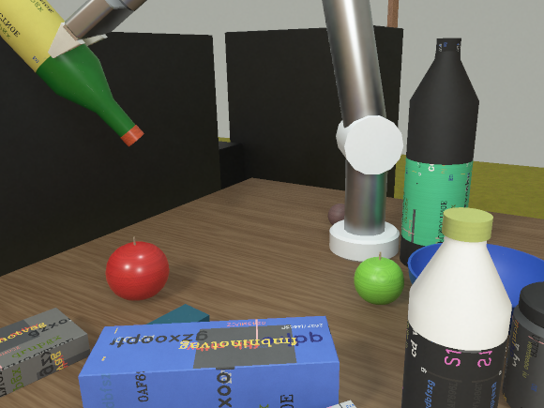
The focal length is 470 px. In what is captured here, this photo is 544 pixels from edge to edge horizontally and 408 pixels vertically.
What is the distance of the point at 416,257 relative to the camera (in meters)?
0.579

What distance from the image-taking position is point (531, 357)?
0.373 metres

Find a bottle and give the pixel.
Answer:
(456, 329)

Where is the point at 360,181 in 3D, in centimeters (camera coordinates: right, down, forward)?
(12.8, -3.2, 68.0)

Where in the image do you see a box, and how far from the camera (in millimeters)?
[30,351], 461 millimeters

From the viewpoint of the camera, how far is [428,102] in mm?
597

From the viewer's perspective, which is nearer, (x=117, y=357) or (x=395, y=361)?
(x=117, y=357)

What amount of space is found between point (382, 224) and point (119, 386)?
0.455 metres

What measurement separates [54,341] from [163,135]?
2.142 ft

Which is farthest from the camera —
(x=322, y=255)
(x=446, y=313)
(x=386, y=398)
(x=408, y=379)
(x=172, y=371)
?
(x=322, y=255)

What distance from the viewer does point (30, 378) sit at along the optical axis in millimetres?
455

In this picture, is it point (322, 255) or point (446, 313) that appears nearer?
point (446, 313)

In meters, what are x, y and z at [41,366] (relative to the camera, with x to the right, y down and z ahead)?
(-0.221, 0.156, 0.461)

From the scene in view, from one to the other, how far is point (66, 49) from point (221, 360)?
17.68 inches

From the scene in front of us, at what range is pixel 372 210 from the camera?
2.264 feet

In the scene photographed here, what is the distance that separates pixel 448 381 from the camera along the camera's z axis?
0.306m

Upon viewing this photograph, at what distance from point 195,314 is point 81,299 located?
204 millimetres

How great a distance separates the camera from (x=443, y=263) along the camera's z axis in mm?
305

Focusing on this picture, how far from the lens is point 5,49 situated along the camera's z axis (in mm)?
746
